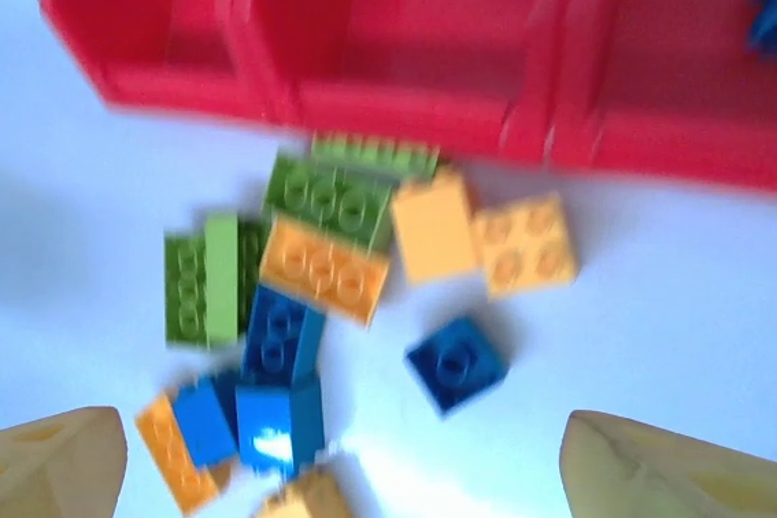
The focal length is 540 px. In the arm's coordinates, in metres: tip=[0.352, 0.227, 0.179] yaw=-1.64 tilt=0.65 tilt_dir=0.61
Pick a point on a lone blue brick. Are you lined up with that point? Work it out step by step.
Lone blue brick: pixel (455, 359)
Spot straight below the gripper: (498, 325)
Error right in the image ≈ -0.014 m
Error up in the image ≈ -0.013 m
Image right, in the arm's axes = (cos(yaw), sin(yaw)) = (cos(-1.64), sin(-1.64)) = (-0.069, -0.998)
Image up, in the arm's axes = (-sin(yaw), cos(yaw)) = (0.998, -0.069)
Move = error right · image right + error up · image up = -0.014 · (-0.069, -0.998) + (-0.013) · (0.998, -0.069) = (-0.012, 0.015) m
Target = tip + move = (0.352, 0.227) + (-0.012, 0.015) = (0.340, 0.242) m
Length of the move = √((-0.012)² + 0.015²) = 0.019 m
Lined up (within 0.02 m)? 0.019 < 0.02, so yes
